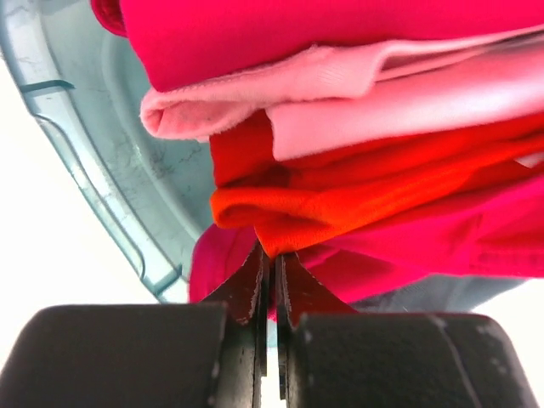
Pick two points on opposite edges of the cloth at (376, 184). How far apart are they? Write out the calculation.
Real span ≈ 9.5 cm
Edges: (216, 184), (495, 184)
Apparent span = 495 - 216 = 279 px
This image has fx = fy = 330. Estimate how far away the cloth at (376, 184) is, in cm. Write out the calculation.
Depth = focal length × real span / apparent span = 330 × 9.5 / 279 = 11.2 cm
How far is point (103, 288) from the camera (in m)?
0.23
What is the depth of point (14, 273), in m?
0.21
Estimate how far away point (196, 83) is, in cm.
10.4
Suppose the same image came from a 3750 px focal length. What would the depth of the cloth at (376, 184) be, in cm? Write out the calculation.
Depth = focal length × real span / apparent span = 3750 × 9.5 / 279 = 127.7 cm
